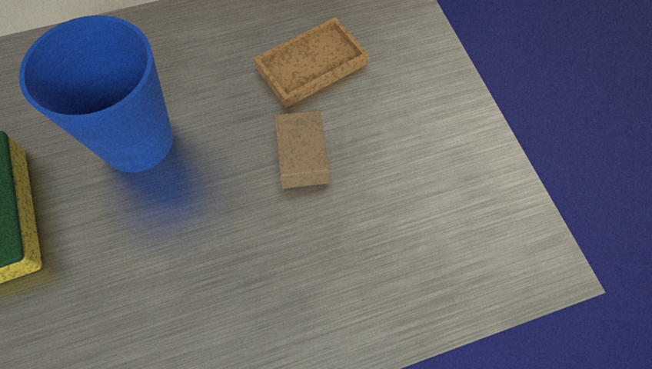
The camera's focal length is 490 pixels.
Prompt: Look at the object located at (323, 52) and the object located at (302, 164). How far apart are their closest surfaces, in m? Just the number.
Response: 0.020

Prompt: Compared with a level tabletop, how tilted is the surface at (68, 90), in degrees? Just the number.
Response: 82

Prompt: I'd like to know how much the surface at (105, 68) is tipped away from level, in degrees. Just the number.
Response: 82

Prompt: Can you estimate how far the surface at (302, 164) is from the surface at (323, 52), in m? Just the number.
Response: 0.120

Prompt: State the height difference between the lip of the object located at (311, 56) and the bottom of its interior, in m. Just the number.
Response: 0.008

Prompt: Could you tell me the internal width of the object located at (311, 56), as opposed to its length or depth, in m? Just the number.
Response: 0.042

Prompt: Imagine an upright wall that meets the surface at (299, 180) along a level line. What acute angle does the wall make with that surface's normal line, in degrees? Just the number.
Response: 90

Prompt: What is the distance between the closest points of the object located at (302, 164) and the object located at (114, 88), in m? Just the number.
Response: 0.077

